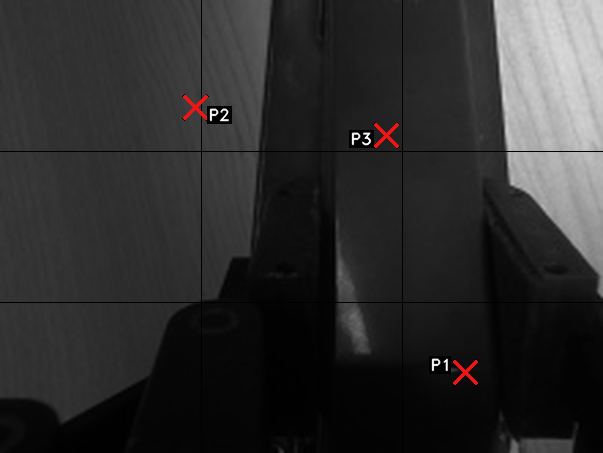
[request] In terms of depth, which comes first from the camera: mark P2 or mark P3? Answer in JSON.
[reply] {"value": "mark P3"}
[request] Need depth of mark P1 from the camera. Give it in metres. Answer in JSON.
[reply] {"value_m": 0.079}
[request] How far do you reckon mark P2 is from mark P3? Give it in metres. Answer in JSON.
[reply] {"value_m": 0.066}
